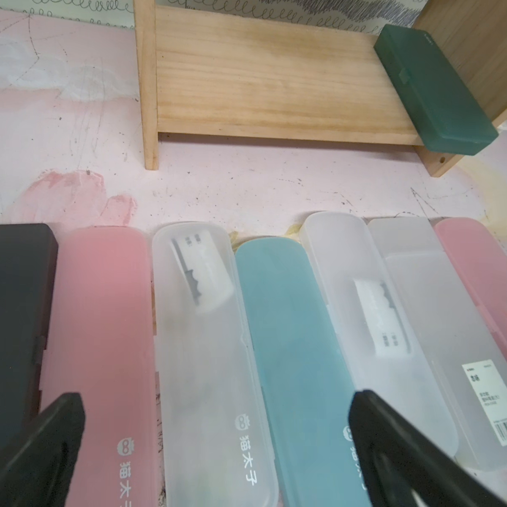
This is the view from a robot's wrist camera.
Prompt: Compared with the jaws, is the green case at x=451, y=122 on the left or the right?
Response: My answer: right.

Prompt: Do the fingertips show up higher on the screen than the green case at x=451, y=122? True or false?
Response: False.

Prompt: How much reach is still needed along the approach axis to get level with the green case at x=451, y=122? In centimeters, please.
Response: 26.5 cm more.

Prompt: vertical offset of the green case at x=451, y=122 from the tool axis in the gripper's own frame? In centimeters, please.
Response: Move the gripper 6.2 cm up.

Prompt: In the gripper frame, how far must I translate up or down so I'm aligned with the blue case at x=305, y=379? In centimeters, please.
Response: The TCP, moving up or down in the end effector's frame to center on the blue case at x=305, y=379, needs to go 10.4 cm down.

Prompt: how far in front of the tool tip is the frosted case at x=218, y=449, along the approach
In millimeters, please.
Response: I'd say 52 mm.

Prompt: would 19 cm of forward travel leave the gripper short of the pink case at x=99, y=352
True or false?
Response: False

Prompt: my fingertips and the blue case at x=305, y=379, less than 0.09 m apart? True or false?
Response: False

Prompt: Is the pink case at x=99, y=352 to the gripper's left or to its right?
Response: It's left for the pink case at x=99, y=352.

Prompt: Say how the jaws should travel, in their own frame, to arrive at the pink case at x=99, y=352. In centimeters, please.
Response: It's 8.6 cm left, 7.2 cm down and 9.2 cm forward.

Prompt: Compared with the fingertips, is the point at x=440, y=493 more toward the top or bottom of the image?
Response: The point at x=440, y=493 is closer to the bottom edge than the fingertips.

